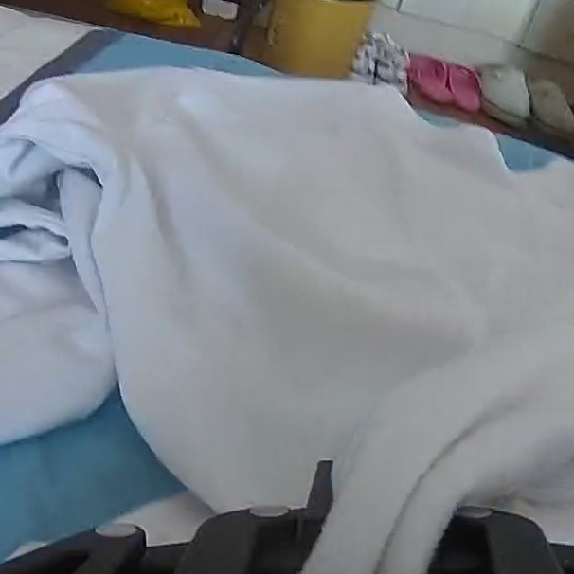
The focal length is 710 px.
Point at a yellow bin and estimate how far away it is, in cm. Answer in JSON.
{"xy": [313, 34], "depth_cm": 141.9}
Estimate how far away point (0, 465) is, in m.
0.252
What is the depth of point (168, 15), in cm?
159.4
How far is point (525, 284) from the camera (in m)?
0.356
